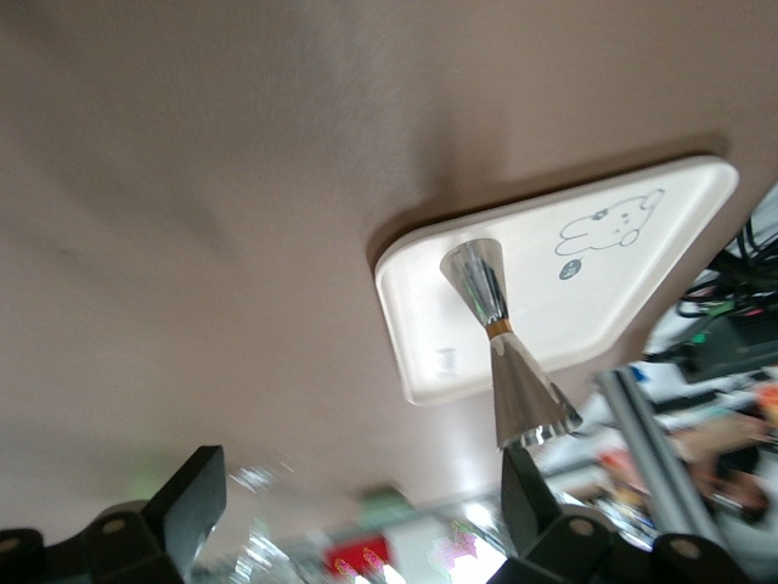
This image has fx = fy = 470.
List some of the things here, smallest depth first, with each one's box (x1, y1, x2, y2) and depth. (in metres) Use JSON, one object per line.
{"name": "silver metal jigger", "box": [440, 238, 581, 449], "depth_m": 0.234}
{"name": "white rectangular tray", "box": [376, 157, 738, 405], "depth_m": 0.338}
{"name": "black electronic device", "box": [647, 305, 778, 383], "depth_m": 0.531}

